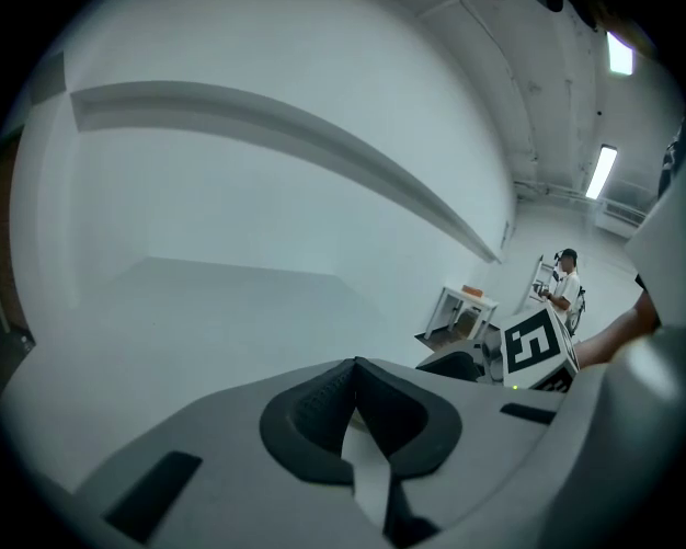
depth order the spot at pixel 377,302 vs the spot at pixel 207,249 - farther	The spot at pixel 377,302
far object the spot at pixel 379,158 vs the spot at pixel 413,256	The spot at pixel 413,256
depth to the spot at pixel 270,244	83 cm
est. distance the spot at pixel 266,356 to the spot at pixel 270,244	64 cm
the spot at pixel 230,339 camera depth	33 cm
